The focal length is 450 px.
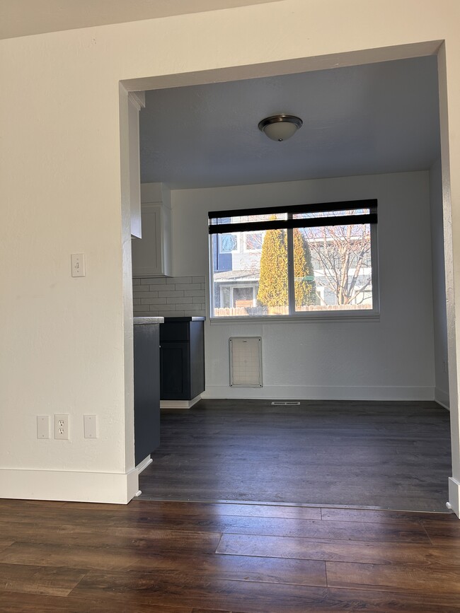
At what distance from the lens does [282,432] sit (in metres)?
3.48

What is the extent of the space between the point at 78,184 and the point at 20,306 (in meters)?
0.69

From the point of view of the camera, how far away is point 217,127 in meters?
3.48

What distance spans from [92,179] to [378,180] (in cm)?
356

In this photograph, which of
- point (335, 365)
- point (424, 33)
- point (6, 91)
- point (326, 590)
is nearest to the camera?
point (326, 590)

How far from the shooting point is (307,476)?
2.46 meters

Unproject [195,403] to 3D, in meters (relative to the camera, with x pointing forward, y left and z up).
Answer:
(4.82, 0.37, -1.04)

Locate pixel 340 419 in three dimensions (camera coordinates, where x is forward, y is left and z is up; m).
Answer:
(3.88, -0.95, -0.98)

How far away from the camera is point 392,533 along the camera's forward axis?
5.85 feet

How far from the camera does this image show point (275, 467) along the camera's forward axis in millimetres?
2627

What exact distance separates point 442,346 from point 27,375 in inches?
145

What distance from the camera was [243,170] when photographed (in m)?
4.55

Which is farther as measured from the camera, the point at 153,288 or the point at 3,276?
the point at 153,288

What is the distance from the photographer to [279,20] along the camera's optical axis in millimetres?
2055

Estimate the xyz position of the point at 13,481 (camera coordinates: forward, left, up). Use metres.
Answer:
(2.25, 1.08, -0.88)

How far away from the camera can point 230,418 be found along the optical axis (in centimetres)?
406

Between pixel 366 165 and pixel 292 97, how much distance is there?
5.75 ft

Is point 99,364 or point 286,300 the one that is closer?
point 99,364

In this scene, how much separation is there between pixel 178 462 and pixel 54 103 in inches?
83.6

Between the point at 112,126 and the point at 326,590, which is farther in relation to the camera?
the point at 112,126

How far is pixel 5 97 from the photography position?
2311mm

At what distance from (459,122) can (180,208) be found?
3.67m

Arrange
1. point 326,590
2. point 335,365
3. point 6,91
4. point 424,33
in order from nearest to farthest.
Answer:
point 326,590 < point 424,33 < point 6,91 < point 335,365
